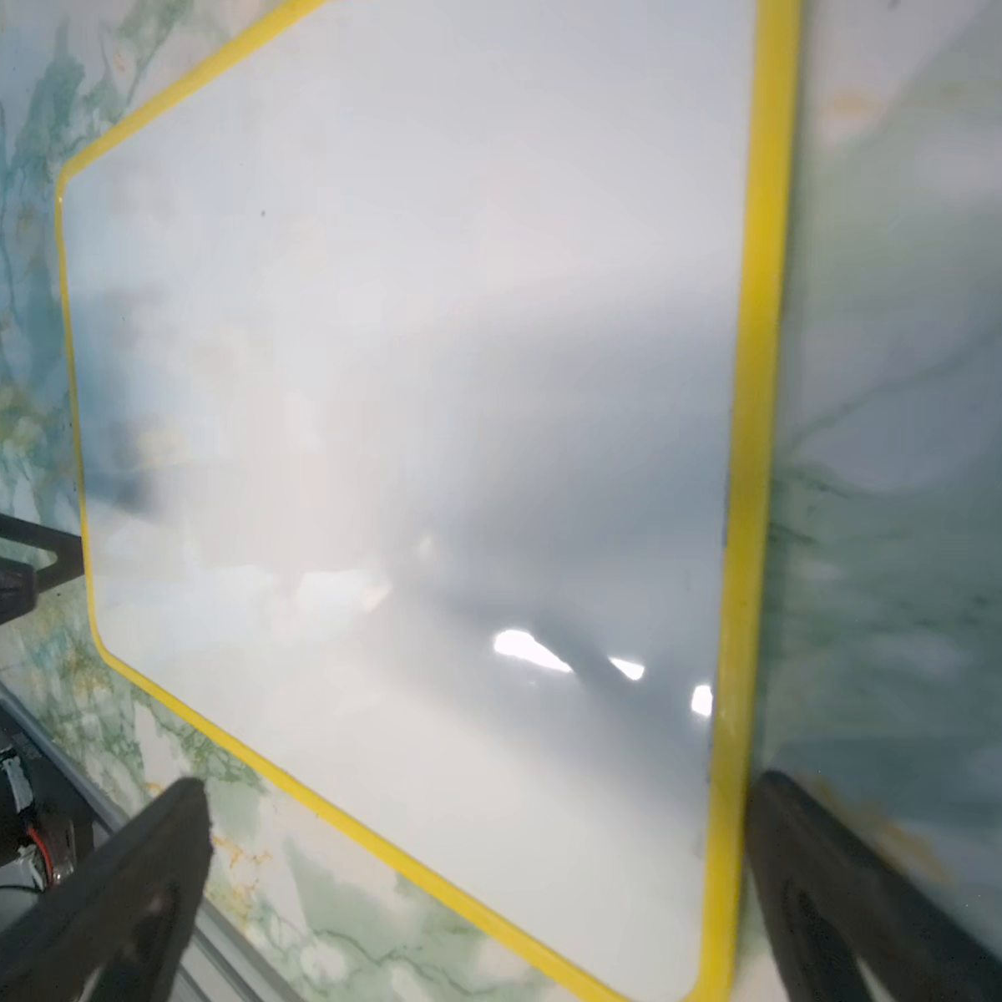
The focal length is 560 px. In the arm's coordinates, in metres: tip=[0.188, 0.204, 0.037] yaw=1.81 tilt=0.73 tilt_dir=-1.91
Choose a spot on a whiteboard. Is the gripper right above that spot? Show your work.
Whiteboard: at (402, 269)
Spot straight below the gripper: (551, 731)
Gap right in the picture ≈ -0.040 m
Gap up in the picture ≈ 0.096 m
Picture right, in the arm's axes = (cos(yaw), sin(yaw)) = (cos(1.81), sin(1.81)) = (-0.237, 0.972)
Picture up, in the arm's axes = (-sin(yaw), cos(yaw)) = (-0.972, -0.237)
Move = gap right * picture right + gap up * picture up = -0.040 * (-0.237, 0.972) + 0.096 * (-0.972, -0.237) = (-0.084, -0.062) m
Goal = tip + move = (0.188, 0.204) + (-0.084, -0.062) = (0.104, 0.142) m
Length of the move = sqrt((-0.084)^2 + (-0.062)^2) = 0.104 m
Lined up (within 0.02 m)? 0.104 >= 0.02, so no
